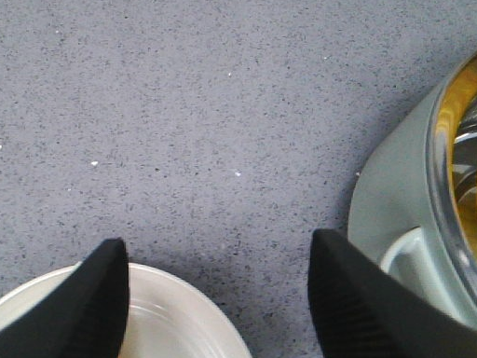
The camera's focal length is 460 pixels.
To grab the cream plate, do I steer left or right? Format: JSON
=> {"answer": "left"}
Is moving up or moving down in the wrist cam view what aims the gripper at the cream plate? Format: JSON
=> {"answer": "down"}
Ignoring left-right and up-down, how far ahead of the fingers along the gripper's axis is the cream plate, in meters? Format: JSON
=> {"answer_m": 0.126}
